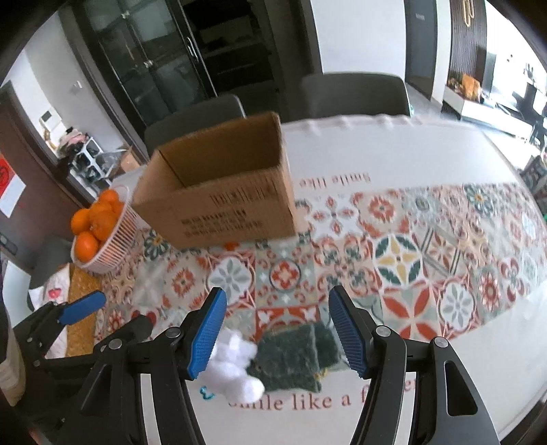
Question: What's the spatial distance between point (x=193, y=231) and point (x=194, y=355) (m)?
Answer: 0.281 meters

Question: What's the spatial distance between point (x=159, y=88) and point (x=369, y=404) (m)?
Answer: 1.758 meters

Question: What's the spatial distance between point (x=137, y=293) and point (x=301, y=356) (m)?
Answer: 0.347 meters

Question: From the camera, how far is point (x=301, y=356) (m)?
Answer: 0.208 meters

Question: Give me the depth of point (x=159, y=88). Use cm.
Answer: 107.6 centimeters

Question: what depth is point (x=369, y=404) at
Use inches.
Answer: 1.6 inches

